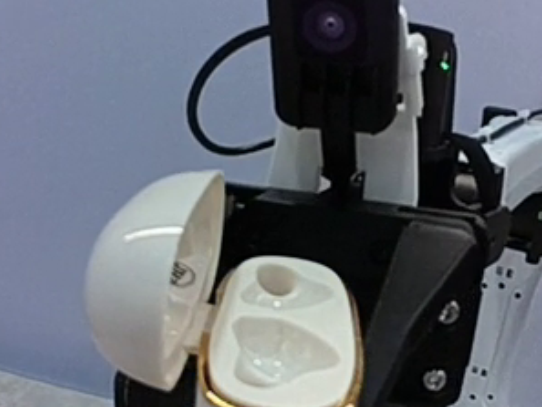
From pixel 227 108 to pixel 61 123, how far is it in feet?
0.80

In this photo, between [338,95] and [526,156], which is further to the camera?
[526,156]

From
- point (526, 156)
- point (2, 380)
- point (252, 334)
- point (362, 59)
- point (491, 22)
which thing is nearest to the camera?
point (252, 334)

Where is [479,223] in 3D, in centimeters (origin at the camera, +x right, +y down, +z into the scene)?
(6.6, 0.7, 19.0)

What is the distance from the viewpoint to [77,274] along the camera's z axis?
2.888 ft

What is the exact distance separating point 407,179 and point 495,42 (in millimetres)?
626

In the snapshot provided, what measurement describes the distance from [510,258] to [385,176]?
0.39 meters

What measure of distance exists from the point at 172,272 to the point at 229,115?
29.03 inches

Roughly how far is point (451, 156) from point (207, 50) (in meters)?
0.57

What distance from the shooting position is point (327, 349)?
83 millimetres

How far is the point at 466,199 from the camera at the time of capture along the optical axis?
0.30 m

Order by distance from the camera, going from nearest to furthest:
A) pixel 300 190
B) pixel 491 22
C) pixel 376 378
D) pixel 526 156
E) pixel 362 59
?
pixel 376 378, pixel 362 59, pixel 300 190, pixel 526 156, pixel 491 22

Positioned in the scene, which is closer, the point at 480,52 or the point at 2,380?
the point at 480,52

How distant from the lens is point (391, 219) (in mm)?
179

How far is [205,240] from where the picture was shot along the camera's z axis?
3.60 inches

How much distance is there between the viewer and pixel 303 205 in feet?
0.60

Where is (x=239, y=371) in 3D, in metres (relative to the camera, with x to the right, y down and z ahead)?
(-0.004, 0.022, 0.078)

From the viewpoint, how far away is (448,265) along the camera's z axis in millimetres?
157

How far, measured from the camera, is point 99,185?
848mm

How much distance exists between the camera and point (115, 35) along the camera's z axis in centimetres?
80.4

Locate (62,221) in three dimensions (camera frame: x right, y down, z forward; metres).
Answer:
(-0.301, 0.029, 0.867)

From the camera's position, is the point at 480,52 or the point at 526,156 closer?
the point at 526,156

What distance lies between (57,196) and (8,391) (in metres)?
0.29
